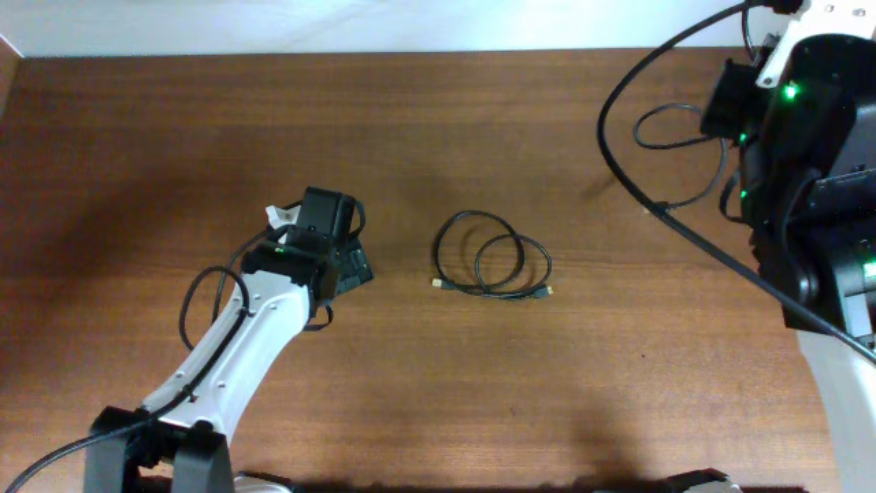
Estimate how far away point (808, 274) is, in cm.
36.4
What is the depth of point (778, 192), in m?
0.405
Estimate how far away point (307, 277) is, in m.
0.584
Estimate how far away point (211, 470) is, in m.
0.418
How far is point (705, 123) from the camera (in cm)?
50.5
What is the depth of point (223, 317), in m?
0.534
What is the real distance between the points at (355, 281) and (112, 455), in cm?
39.5
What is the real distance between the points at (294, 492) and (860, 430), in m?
0.543
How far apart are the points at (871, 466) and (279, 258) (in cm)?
48.6
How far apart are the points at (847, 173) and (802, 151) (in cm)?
2.7
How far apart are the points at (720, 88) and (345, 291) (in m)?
0.488
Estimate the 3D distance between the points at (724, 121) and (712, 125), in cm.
1.0
